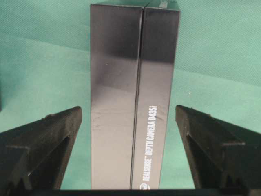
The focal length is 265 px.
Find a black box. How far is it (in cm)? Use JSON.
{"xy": [132, 98], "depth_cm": 17.0}
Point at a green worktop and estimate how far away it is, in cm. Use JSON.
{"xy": [220, 49], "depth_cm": 23.8}
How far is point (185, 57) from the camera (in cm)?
24.5
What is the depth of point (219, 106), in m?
0.26
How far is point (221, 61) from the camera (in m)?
0.24
